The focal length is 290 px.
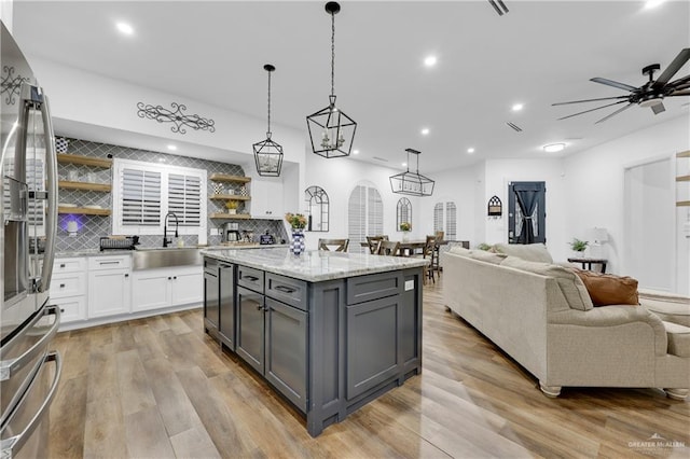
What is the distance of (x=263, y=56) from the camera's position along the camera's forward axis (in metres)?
3.16

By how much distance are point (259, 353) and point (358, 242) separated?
5.51 meters

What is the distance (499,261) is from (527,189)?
216 inches

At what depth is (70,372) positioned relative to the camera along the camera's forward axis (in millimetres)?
2535

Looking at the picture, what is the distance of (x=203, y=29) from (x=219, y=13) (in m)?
0.32

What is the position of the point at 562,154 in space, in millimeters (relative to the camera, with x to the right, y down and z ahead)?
(5343, -1843, 7137)

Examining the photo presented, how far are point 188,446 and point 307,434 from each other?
0.68 m

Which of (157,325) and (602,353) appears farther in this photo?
(157,325)

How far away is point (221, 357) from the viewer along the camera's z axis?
9.34 ft

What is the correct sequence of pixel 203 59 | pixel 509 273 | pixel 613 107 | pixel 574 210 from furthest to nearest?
pixel 574 210 > pixel 613 107 > pixel 203 59 > pixel 509 273

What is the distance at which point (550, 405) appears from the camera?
80.2 inches

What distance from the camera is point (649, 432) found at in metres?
1.77

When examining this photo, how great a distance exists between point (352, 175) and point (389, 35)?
4864mm

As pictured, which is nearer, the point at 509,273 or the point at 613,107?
the point at 509,273

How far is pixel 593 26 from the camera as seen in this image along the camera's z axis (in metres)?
2.66

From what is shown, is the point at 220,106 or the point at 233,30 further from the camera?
the point at 220,106

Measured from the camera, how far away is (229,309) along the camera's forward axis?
282cm

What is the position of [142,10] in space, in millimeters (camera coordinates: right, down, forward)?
(-1743, -1892, 2502)

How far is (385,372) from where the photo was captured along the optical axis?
220 cm

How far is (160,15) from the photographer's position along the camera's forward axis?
256 cm

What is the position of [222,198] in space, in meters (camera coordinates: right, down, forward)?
(-2.18, -0.55, 5.16)

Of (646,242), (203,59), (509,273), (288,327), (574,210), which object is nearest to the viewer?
(288,327)

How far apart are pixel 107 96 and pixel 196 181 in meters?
1.70
